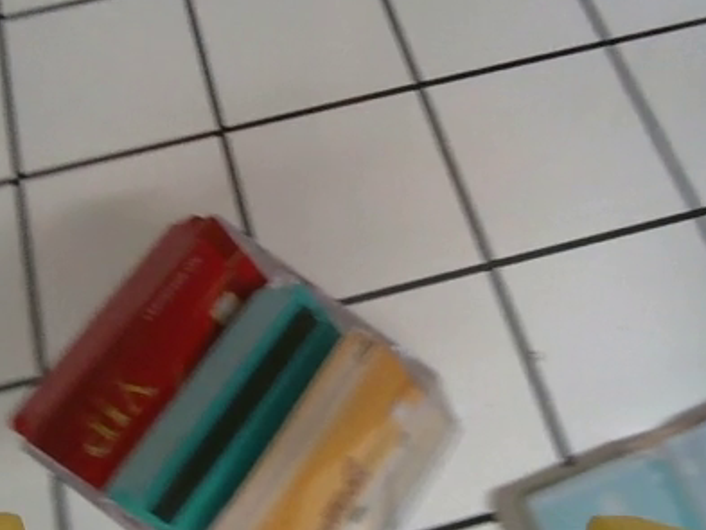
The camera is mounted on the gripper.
Check: the credit cards at (236, 412) nearer than 100mm to camera? Reply YES or NO.
NO.
Does the spot at (437, 521) lie farther from the camera than the spot at (114, 469)? Reply YES or NO.
YES.
Depth estimate for the spot at (150, 477), please.
About 214mm.
The spot at (681, 250): less than 200mm from camera? Reply YES or NO.
NO.
Is the spot at (636, 198) less than 540mm out from the lens? Reply YES or NO.
YES.
What's the distance from my viewpoint to the spot at (426, 115)?
About 348mm.
